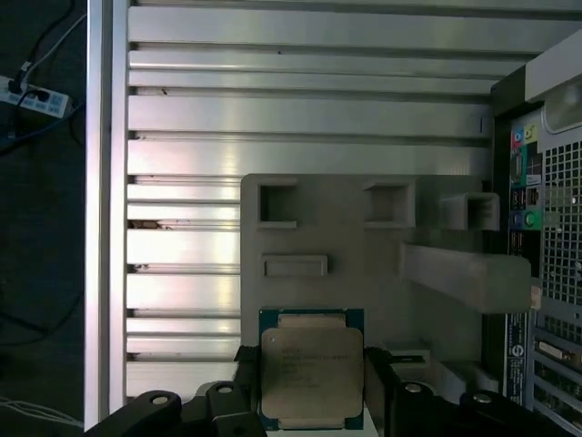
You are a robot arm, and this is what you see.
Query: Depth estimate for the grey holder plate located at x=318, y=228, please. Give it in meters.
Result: About 0.315 m.
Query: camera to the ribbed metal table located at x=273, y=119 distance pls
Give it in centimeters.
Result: About 32.0 cm.
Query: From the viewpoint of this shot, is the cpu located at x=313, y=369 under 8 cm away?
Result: Nope.
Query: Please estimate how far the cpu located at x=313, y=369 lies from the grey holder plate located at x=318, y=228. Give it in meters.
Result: About 0.180 m.
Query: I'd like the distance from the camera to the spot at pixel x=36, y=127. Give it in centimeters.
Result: About 107.1 cm.
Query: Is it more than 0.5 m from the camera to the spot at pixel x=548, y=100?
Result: Nope.
